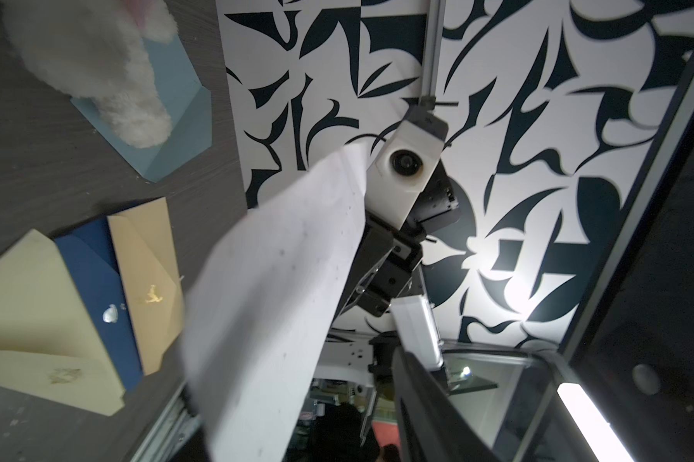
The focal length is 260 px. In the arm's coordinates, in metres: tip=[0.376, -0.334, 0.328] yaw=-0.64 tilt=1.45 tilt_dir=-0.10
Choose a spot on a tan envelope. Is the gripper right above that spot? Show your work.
Tan envelope: pixel (139, 226)
Going straight down, the gripper lands: left of the picture
Error right in the picture: about 0.218 m
Error up in the picture: about 0.062 m
Picture right, in the arm's axes = (cos(yaw), sin(yaw)) = (cos(-0.64), sin(-0.64)) = (0.802, -0.597)
Picture up, in the arm's axes = (-sin(yaw), cos(yaw)) = (0.597, 0.802)
Move = error right * picture right + error up * picture up = 0.218 * (0.802, -0.597) + 0.062 * (0.597, 0.802) = (0.212, -0.080) m
Target = tip + move = (0.376, -0.334) + (0.212, -0.080) = (0.588, -0.414) m
Length of the move = sqrt(0.212^2 + (-0.080)^2) = 0.227 m
Lined up (within 0.02 m)? 0.227 >= 0.02, so no
